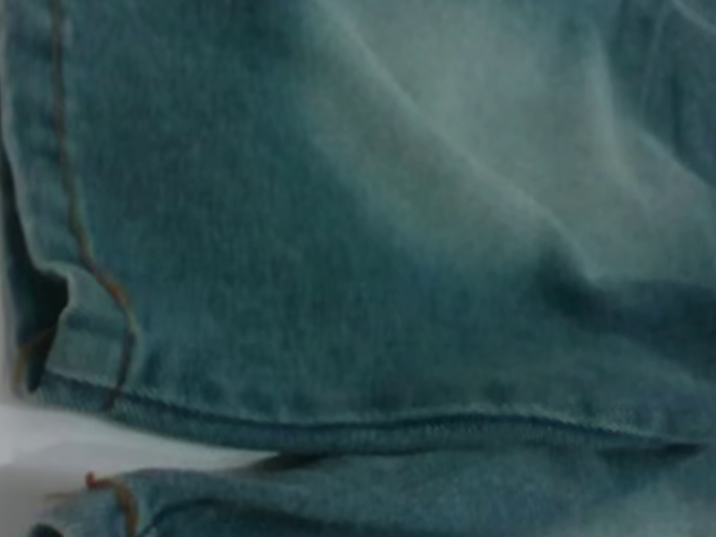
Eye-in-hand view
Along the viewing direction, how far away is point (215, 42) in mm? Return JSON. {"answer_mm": 279}
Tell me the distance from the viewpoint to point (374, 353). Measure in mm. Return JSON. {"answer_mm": 275}
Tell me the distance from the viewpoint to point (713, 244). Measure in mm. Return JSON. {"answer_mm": 378}
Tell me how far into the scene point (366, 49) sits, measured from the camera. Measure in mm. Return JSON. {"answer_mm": 310}
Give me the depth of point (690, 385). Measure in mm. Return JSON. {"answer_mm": 300}
